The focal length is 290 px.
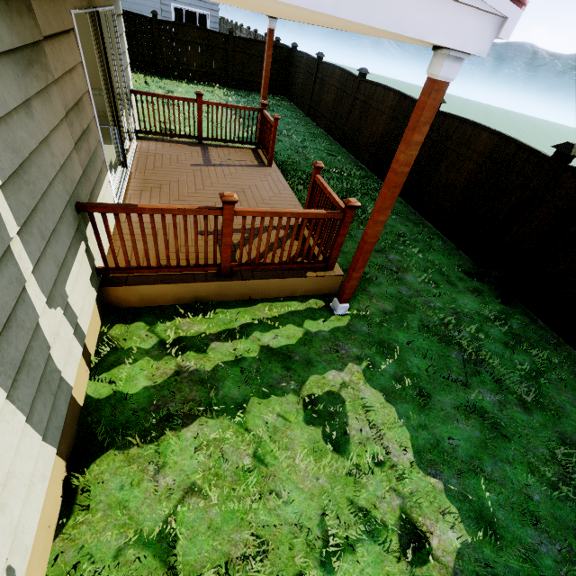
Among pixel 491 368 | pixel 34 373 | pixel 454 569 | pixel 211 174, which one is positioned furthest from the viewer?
pixel 211 174

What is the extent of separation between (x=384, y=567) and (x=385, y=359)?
6.22 ft

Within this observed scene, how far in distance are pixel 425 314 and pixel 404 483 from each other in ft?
7.76

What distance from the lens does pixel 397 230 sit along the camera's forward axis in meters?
6.14

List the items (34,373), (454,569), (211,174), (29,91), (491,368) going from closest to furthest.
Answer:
(34,373), (29,91), (454,569), (491,368), (211,174)

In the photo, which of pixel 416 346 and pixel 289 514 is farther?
pixel 416 346

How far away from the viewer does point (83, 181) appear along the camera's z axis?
283cm

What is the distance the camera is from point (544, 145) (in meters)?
21.9

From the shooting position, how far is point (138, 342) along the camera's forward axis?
305cm

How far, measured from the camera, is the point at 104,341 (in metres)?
3.02

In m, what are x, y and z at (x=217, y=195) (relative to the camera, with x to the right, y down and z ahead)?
(-1.24, -1.62, 5.07)

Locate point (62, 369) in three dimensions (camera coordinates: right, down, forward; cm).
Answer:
(-166, 60, 212)

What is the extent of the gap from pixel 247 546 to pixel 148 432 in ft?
3.83

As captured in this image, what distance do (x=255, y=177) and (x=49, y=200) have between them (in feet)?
14.1

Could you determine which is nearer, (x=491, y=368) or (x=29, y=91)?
(x=29, y=91)

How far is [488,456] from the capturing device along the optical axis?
2.86 meters

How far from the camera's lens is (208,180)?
5.45m

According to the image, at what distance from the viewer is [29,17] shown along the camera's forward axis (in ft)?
6.42

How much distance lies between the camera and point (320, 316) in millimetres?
3855

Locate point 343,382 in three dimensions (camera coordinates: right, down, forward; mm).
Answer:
(610, 1046, 3174)

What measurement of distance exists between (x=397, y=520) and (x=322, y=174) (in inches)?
292

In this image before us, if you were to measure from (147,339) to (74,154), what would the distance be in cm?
190
